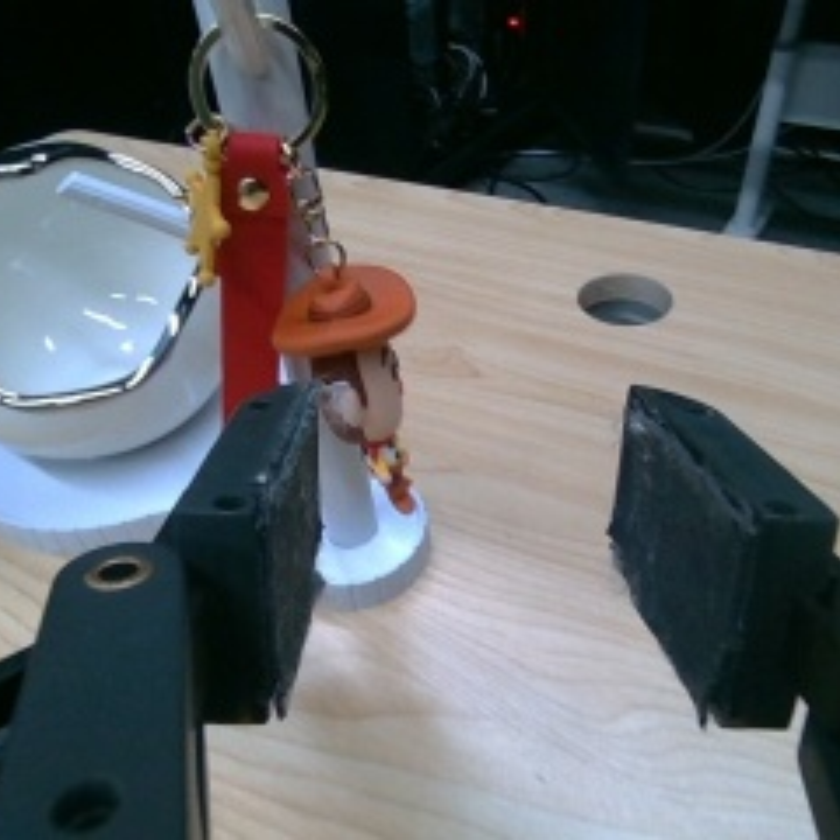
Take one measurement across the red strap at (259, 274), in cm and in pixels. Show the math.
Physical size ≈ 1.7 cm
Edge pixels: (217, 273), (284, 276)
Apparent size = √((284 - 217)² + (276 - 273)²) = 67 px
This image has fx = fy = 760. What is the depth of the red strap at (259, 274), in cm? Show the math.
Distance = focal length × physical size / apparent size = 760 × 1.7 / 67 = 19.3 cm
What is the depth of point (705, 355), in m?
0.37
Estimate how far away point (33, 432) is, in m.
0.29
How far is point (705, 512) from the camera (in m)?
0.08
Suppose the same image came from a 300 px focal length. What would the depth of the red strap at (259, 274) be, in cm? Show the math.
Distance = focal length × physical size / apparent size = 300 × 1.7 / 67 = 7.6 cm
